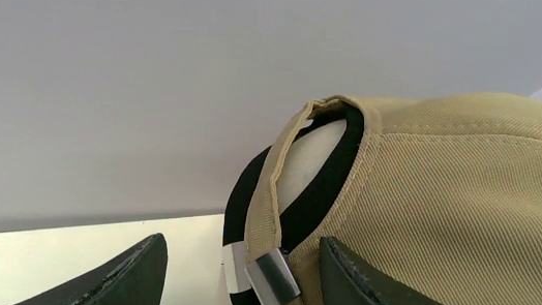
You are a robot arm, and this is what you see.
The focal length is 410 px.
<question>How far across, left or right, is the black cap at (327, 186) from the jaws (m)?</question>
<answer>0.030 meters to the right</answer>
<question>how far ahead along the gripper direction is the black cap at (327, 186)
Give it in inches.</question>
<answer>0.7 inches</answer>
